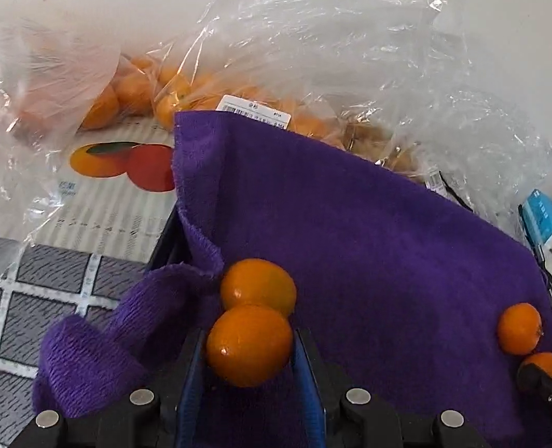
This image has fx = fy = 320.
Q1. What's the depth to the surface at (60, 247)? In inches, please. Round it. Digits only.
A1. 5

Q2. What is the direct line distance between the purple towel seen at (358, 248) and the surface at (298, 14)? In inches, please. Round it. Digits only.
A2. 8

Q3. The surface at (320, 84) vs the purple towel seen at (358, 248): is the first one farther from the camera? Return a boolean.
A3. True

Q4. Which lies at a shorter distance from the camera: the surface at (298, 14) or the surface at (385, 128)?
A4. surface at (298, 14)

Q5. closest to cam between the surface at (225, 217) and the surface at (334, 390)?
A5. surface at (334, 390)

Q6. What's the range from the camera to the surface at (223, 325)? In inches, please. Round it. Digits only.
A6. 4

